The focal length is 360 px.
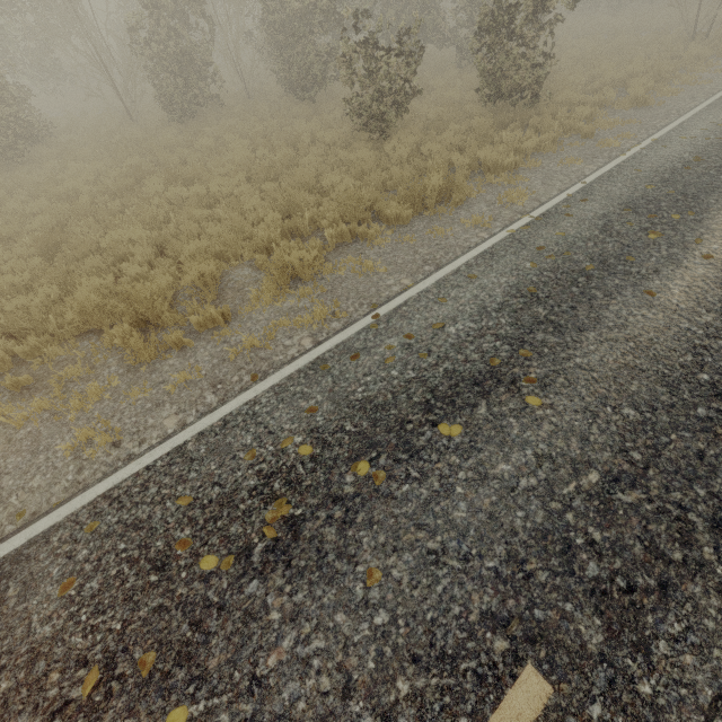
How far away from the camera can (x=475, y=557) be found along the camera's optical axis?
2785mm

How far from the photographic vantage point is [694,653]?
7.45ft

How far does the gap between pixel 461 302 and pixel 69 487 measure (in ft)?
17.1

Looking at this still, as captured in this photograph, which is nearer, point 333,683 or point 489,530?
point 333,683

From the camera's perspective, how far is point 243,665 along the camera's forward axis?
2.50m

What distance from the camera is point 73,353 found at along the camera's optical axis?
18.6 ft

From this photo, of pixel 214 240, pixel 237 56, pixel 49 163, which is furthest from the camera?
pixel 237 56

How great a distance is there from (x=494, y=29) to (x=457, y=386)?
10.7 m

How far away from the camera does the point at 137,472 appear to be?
3.81m

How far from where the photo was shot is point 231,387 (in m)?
4.70

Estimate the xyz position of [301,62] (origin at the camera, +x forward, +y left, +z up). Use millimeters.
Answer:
(14492, 2378, 11979)

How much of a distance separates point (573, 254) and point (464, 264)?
1632mm

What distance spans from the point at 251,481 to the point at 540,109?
46.3 feet

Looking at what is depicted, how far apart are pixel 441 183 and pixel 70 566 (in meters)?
7.92

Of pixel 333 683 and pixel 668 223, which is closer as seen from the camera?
pixel 333 683

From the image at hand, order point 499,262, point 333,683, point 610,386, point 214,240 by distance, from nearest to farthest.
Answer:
point 333,683, point 610,386, point 499,262, point 214,240

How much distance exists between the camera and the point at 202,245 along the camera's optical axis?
7273mm

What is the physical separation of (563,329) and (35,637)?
5.83 m

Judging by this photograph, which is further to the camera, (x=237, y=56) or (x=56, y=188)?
(x=237, y=56)

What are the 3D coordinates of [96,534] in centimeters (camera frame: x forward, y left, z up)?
(336, 246, -161)

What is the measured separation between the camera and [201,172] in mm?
9953

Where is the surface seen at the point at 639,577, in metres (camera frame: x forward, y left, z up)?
(2.57, -1.98, -1.54)

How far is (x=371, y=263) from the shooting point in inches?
244
